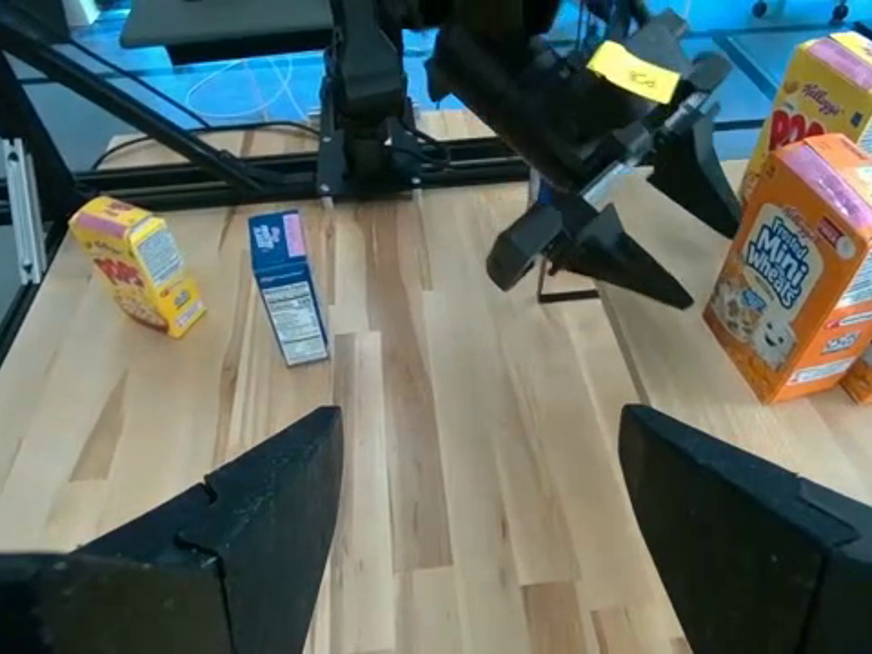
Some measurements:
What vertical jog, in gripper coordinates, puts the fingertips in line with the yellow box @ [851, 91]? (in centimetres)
Go 6.5 centimetres up.
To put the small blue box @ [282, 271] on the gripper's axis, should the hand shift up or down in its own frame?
It's down in the gripper's frame.
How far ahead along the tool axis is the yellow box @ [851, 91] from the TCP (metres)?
Close to 0.255 metres.
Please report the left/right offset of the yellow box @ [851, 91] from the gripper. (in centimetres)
Just about 22.3 centimetres right.
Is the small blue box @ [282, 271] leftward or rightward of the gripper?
Confirmed: left.
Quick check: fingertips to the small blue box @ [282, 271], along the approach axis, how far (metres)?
Approx. 0.348 metres.
